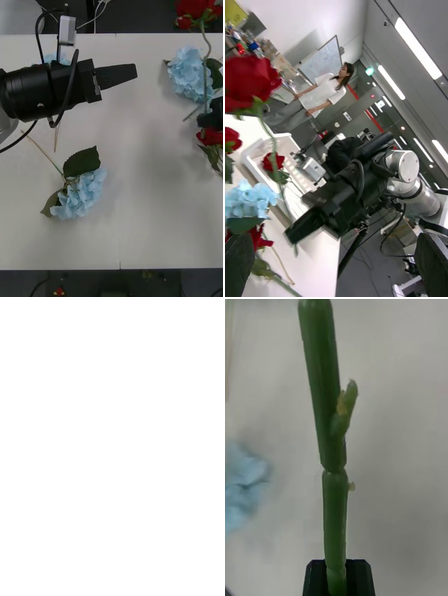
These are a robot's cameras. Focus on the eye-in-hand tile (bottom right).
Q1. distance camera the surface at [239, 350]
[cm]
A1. It's about 39 centimetres away.

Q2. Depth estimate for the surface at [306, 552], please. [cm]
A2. That's 34 centimetres.

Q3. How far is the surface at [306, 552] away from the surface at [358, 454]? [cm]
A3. My estimate is 15 centimetres.

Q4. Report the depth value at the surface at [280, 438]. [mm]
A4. Looks like 356 millimetres.

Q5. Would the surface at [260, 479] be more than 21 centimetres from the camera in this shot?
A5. yes

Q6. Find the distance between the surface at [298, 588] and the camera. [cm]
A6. The depth is 36 centimetres.

